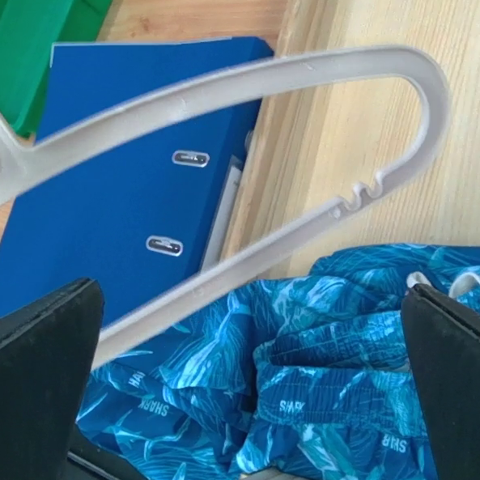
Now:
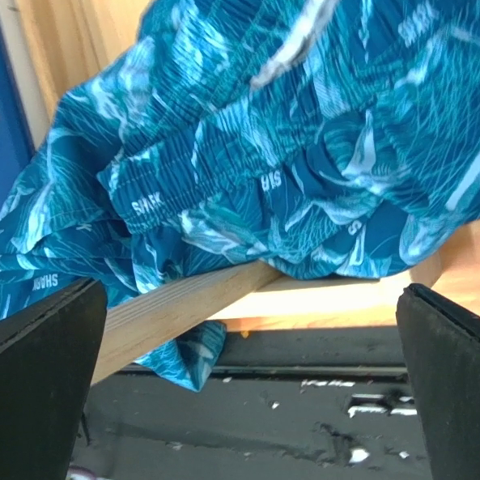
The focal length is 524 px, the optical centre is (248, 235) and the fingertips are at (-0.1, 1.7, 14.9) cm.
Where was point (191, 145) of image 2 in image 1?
[346, 382]
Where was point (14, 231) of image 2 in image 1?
[164, 361]
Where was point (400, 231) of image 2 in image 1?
out of view
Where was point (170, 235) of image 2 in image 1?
[292, 437]
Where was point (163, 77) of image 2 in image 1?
[350, 322]
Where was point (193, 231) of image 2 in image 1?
[309, 441]
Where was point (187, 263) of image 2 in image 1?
[289, 462]
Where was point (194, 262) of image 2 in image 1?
[295, 464]
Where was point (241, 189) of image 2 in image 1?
[364, 433]
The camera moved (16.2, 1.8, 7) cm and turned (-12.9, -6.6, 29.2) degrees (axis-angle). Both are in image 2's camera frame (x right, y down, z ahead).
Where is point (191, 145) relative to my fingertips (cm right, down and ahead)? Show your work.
Match in image 1: (346, 382)
Lens distortion: small
With the camera's turn undone = (346, 382) rotated by (12.9, 6.6, -29.2) degrees = (436, 187)
Shift in x = 436 - 191 = 245 px
Pixels from centre = 436 - 248 = 188 px
Depth = (focal length * move right - pixels from centre * move ahead) / shift = (524 * 16.2 - 188 * 7) / 245 = (8488.8 - 1316) / 245 = 7172.8 / 245 = 29.3 cm
Right of the camera = (x - centre x) * depth / focal length = (191 - 248) * 29.3 / 524 = -3.2 cm
Down from the camera = (y - centre y) * depth / focal length = (145 - 235) * 29.3 / 524 = -5.0 cm
From the fingertips = (right, down, depth) - fingertips = (-3.2, -5.0, 29.3) - (-0.1, 1.7, 14.9) = (-3.1, -6.7, 14.4) cm
Between the fingers? no
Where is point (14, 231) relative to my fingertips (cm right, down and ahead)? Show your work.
Match in image 1: (164, 361)
Lens distortion: small
With the camera's turn undone = (164, 361) rotated by (12.9, 6.6, -29.2) degrees = (265, 254)
Shift in x = 265 - 14 = 251 px
Pixels from centre = 265 - 248 = 17 px
Depth = (focal length * move right - pixels from centre * move ahead) / shift = (524 * 16.2 - 17 * 7) / 251 = (8488.8 - 119) / 251 = 8369.8 / 251 = 33.3 cm
Right of the camera = (x - centre x) * depth / focal length = (14 - 248) * 33.3 / 524 = -14.9 cm
Down from the camera = (y - centre y) * depth / focal length = (231 - 235) * 33.3 / 524 = -0.3 cm
From the fingertips = (right, down, depth) - fingertips = (-14.9, -0.3, 33.3) - (-0.1, 1.7, 14.9) = (-14.8, -2.0, 18.4) cm
Between the fingers? no
